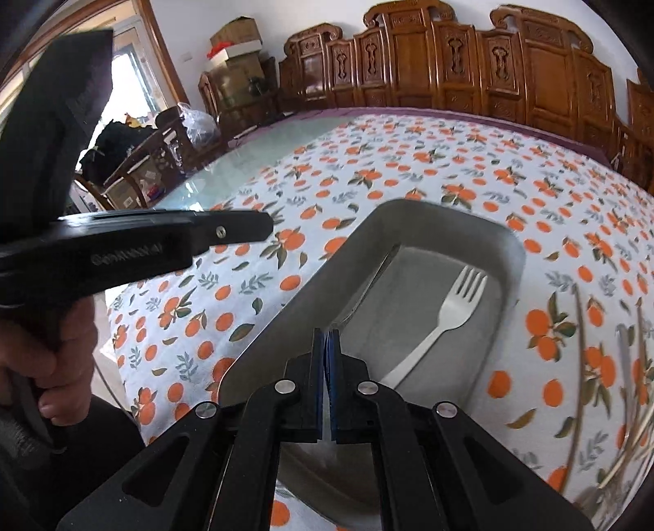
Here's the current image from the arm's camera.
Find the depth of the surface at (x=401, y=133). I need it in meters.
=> About 0.46 m.
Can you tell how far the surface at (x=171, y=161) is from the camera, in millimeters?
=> It's roughly 954 mm from the lens.
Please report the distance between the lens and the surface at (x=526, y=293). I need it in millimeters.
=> Roughly 164 mm from the viewpoint.
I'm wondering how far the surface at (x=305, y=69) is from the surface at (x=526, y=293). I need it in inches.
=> Roughly 74 in.
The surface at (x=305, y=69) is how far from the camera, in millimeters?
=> Somewhere near 1309 mm.
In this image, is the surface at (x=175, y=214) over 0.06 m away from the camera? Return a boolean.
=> True
